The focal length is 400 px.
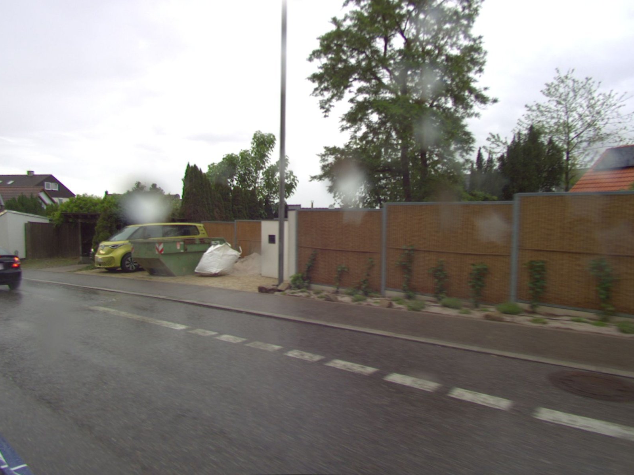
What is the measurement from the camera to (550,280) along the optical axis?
6565 millimetres

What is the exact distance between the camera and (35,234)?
72.0ft

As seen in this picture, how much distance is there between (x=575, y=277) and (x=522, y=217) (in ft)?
3.90

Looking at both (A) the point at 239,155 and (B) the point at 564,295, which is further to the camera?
(A) the point at 239,155

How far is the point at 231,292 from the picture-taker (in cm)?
922

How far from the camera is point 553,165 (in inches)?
925

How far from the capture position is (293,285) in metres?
9.67

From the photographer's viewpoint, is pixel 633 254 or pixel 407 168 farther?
pixel 407 168

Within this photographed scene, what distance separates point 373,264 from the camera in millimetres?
8562

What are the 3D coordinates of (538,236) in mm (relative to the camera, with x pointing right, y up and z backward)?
(3616, 9, -6626)

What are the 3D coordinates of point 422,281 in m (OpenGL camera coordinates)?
(2.07, -0.85, -7.90)

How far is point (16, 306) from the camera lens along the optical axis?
8339 mm

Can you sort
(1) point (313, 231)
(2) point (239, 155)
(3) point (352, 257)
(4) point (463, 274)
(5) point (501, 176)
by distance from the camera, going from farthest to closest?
(2) point (239, 155), (5) point (501, 176), (1) point (313, 231), (3) point (352, 257), (4) point (463, 274)

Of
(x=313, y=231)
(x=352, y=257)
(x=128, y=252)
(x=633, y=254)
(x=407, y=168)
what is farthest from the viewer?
(x=407, y=168)

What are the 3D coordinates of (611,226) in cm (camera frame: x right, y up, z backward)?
(435, 16, -605)

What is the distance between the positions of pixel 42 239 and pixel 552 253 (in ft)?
83.6

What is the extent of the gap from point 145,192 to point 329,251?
43.0 feet

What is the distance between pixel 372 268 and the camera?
8621mm

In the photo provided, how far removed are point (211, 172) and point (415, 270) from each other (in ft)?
76.5

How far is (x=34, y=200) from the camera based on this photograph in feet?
124

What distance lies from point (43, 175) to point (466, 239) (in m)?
79.1

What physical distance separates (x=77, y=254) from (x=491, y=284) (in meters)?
24.0

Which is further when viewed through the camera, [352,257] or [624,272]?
[352,257]
